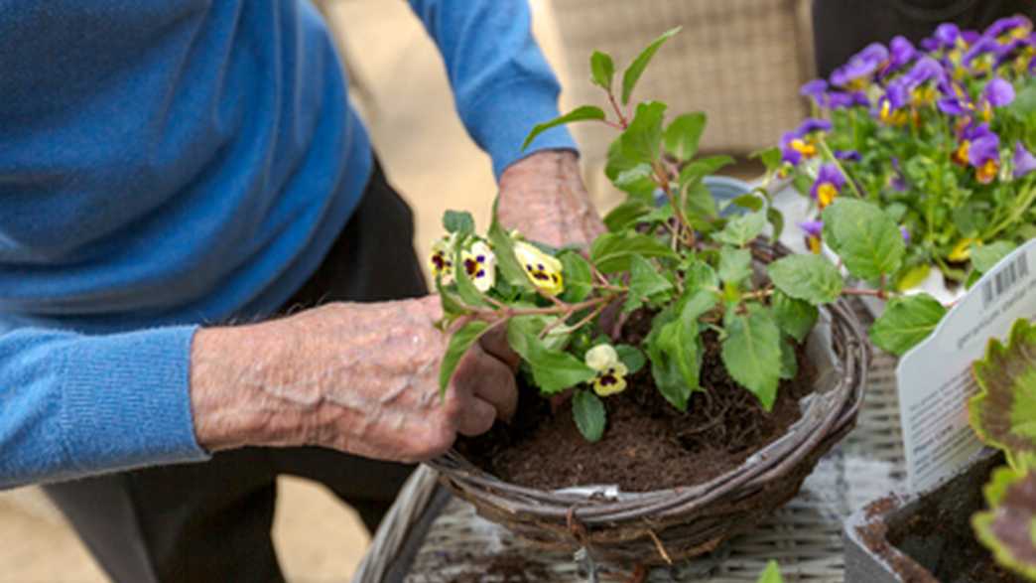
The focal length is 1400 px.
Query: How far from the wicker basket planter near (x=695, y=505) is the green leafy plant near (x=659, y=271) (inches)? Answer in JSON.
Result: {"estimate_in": 5.9}
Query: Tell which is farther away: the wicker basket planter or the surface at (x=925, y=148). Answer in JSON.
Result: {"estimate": "surface at (x=925, y=148)"}
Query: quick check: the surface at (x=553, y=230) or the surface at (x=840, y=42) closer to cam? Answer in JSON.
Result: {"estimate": "surface at (x=553, y=230)"}
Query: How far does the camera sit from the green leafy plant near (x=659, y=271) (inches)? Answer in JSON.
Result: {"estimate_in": 31.3}
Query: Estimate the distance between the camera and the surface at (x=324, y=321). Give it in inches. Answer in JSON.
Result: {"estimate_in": 31.5}
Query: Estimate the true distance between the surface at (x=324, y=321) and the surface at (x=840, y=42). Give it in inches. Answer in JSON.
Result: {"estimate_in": 20.5}
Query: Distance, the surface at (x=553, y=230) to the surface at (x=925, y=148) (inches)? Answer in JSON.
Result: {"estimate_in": 9.4}
